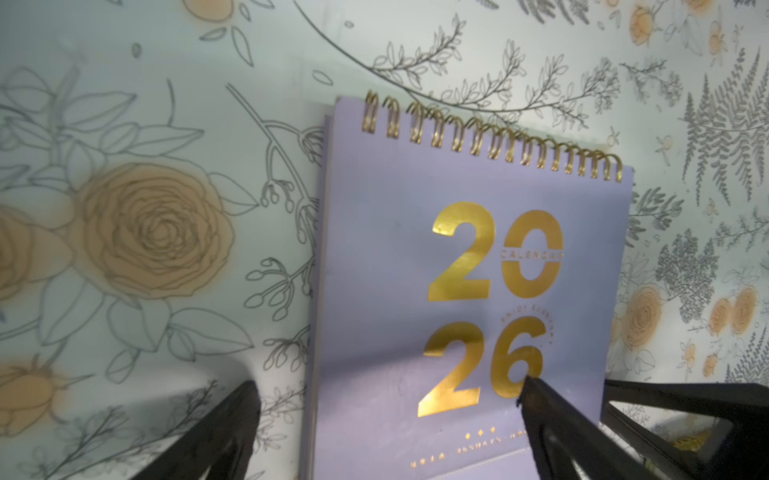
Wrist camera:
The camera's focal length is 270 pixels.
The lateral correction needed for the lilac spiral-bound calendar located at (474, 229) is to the right.
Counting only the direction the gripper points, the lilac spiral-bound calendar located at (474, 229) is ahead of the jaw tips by 0.047 metres.
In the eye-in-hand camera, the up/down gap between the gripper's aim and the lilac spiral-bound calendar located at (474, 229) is 0.037 metres up.
